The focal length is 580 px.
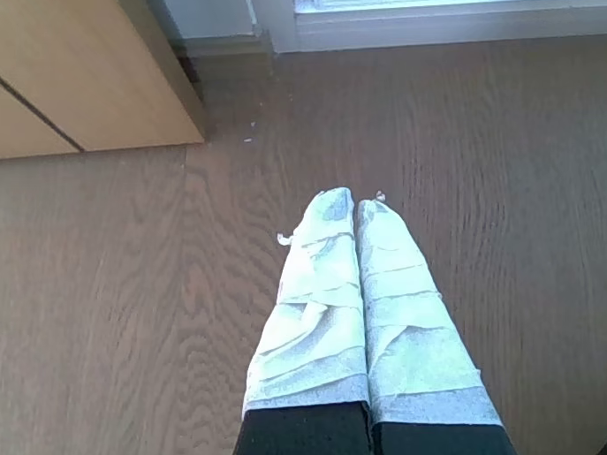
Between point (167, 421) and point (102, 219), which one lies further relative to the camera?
point (102, 219)

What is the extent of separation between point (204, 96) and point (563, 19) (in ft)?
1.545

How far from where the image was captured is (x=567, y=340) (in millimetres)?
662

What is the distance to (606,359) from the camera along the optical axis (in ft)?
2.144

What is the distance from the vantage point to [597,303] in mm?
671

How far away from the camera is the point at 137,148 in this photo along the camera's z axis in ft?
2.490

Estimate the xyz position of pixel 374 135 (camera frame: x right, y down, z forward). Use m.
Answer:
(0.090, -0.118, 0.746)

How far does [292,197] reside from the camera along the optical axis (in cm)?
73.0

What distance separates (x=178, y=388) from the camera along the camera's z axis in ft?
2.219

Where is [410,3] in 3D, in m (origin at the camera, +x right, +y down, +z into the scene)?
(0.131, -0.275, 0.715)

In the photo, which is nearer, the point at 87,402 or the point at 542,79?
the point at 87,402

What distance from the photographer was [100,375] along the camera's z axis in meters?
0.687

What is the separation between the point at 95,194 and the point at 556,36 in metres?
0.636

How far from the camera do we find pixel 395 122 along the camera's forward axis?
29.49 inches

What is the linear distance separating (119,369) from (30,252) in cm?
19.5

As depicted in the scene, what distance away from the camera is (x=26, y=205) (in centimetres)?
74.8

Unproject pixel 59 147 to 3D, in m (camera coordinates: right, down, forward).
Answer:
(-0.306, -0.101, 0.721)

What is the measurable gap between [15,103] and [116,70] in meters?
0.138

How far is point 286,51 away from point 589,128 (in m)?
0.400

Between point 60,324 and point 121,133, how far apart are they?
0.809 ft

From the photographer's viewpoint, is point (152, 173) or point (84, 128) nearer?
point (84, 128)
